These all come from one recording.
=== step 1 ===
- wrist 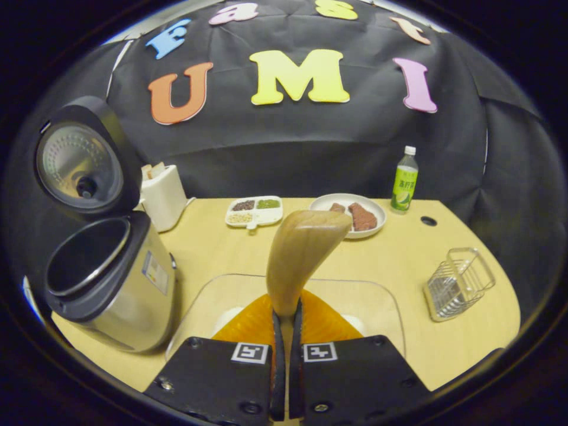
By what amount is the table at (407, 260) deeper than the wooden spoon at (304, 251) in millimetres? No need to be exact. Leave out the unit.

240

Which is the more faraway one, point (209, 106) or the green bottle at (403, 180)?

point (209, 106)

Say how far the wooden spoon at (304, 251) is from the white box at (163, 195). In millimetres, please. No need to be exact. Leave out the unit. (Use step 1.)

485

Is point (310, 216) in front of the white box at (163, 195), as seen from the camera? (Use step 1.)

yes

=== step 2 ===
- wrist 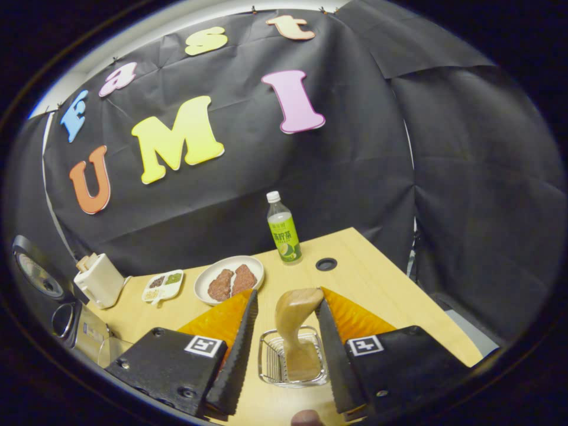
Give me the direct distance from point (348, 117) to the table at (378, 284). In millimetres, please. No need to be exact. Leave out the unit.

642

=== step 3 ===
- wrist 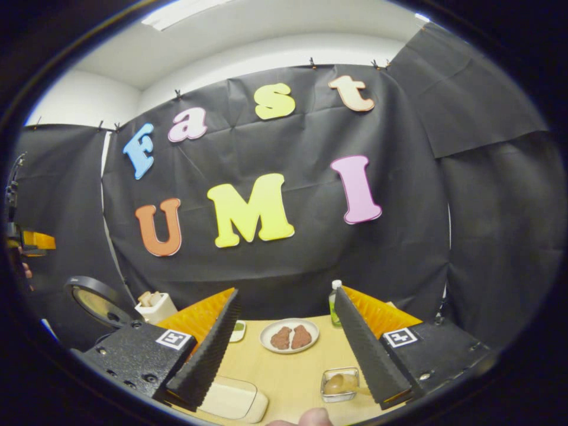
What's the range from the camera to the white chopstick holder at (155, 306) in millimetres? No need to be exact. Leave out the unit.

524

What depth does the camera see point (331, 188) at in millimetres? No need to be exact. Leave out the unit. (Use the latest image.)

759

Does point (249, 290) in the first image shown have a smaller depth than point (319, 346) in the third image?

yes

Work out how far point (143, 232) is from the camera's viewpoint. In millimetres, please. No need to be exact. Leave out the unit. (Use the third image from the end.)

208

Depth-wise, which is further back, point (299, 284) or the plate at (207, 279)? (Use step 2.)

plate at (207, 279)

